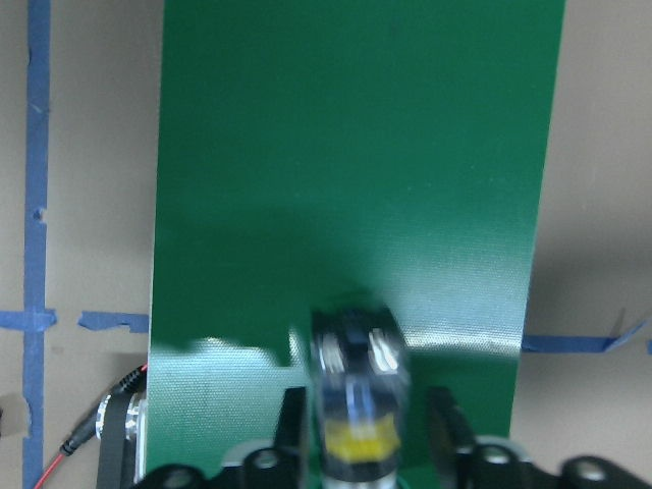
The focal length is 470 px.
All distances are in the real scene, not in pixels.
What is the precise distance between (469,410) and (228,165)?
137mm

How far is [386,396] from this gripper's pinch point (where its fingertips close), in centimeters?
1.7

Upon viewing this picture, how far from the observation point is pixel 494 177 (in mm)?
185

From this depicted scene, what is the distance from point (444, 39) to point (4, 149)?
0.691 ft

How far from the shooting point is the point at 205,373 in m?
0.181

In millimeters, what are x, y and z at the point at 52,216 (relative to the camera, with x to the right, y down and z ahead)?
(-138, -15, 236)

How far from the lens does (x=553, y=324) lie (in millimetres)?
282

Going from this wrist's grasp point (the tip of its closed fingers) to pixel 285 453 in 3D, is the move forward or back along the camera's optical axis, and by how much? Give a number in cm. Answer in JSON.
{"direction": "back", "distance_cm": 4.4}

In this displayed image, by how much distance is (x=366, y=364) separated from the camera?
149 mm

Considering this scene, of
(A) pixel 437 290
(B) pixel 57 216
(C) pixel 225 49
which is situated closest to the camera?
(C) pixel 225 49

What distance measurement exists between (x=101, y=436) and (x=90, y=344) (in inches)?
2.20

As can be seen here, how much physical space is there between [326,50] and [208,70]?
0.043 m

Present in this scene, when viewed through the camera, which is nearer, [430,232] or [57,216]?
[430,232]

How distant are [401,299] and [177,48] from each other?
0.123 metres

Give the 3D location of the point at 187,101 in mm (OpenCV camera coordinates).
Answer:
(-50, -51, 167)

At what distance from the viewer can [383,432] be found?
14.8 cm

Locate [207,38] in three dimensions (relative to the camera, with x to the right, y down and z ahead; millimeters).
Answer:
(-42, -73, 165)

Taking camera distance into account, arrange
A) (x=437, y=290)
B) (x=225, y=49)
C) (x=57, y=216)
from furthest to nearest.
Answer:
(x=57, y=216), (x=437, y=290), (x=225, y=49)

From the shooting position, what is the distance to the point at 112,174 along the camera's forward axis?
9.37 inches

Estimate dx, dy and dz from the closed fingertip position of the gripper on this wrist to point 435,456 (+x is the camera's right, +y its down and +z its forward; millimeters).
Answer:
(20, 7, -17)

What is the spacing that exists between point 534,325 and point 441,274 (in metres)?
0.127

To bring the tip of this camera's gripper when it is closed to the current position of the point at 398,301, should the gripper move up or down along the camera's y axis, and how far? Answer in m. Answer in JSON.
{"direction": "up", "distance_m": 0.036}

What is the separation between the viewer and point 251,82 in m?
0.169

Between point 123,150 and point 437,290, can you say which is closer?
point 437,290

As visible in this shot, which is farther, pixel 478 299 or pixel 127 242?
pixel 127 242

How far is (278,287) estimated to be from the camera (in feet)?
0.596

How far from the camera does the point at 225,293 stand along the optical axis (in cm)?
17.9
